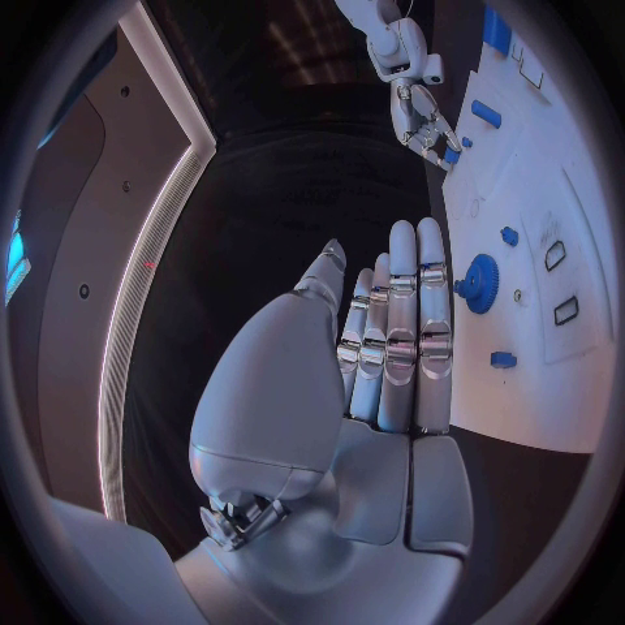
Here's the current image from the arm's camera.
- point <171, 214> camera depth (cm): 109.3
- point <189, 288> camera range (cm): 89.8
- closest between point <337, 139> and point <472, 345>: point <472, 345>
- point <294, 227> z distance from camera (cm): 79.3
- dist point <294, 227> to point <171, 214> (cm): 121.0
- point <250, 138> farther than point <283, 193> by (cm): 30.7
